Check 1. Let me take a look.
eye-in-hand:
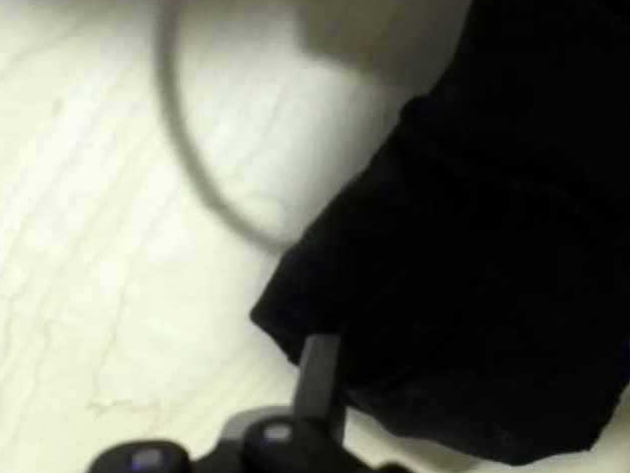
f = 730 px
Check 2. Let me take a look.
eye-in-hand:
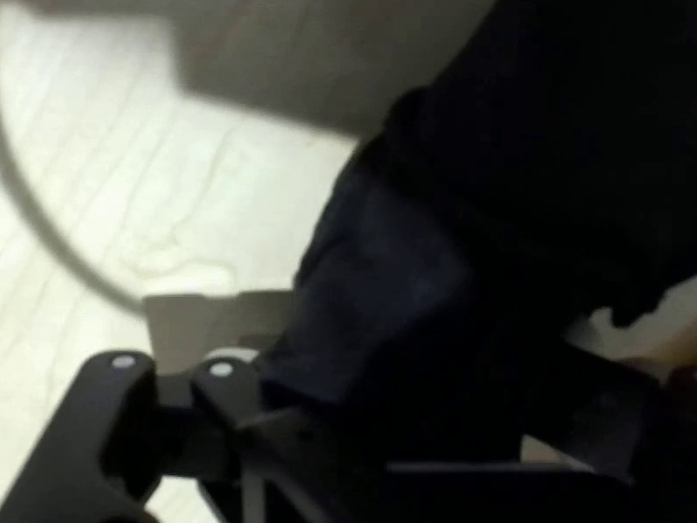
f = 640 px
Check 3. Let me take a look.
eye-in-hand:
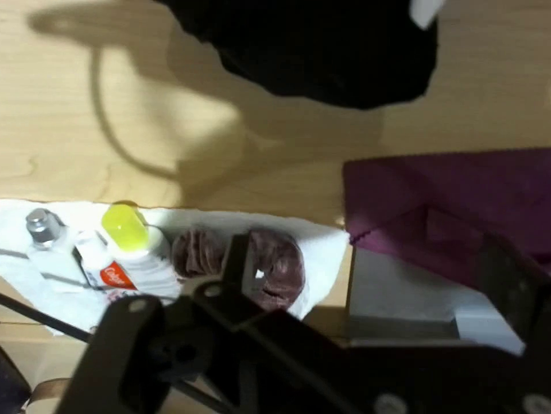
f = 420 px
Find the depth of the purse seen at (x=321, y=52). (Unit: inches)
Approximately 7.3 inches.
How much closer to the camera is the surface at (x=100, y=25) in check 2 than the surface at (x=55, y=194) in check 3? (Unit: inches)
6.6 inches.
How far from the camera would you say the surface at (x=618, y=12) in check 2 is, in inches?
Approximately 4.6 inches.
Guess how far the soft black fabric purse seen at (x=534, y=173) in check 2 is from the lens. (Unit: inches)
Approximately 4.6 inches.
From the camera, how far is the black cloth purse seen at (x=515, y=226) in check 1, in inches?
Approximately 6.8 inches.
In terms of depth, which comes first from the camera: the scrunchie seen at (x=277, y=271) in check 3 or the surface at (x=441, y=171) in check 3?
The surface at (x=441, y=171) in check 3.
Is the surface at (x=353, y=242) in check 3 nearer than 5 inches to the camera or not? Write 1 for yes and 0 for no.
0
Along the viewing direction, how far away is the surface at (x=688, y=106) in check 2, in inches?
Approximately 4.6 inches.
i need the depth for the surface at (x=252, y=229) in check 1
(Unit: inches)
Approximately 8.4 inches.
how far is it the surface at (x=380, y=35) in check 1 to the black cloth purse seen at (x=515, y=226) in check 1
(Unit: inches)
Approximately 2.3 inches.
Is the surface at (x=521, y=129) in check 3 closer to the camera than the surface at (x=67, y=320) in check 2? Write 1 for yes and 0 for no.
0
